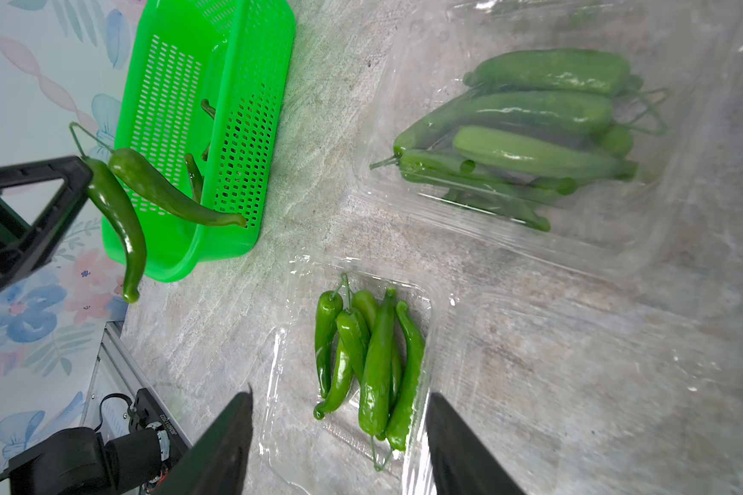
Q: how far are the fingertips from the container at (670, 30)?
About 27.6 cm
